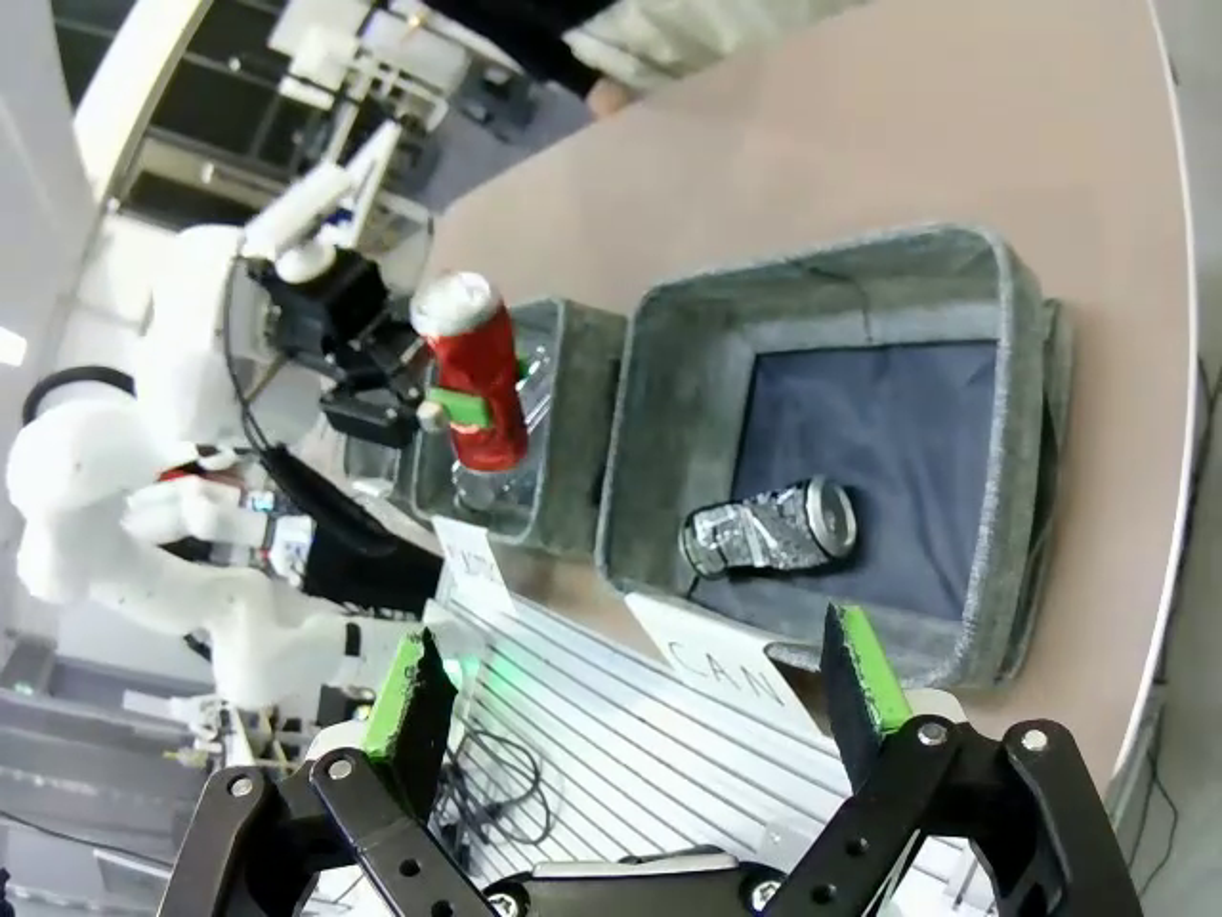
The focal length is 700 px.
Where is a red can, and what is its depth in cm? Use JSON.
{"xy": [468, 369], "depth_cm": 39.3}
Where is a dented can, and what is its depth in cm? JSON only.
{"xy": [774, 530], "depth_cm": 42.2}
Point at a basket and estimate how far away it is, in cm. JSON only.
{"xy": [659, 423], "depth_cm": 51.3}
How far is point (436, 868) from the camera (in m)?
0.076
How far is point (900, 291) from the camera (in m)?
0.379
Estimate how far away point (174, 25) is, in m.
3.947
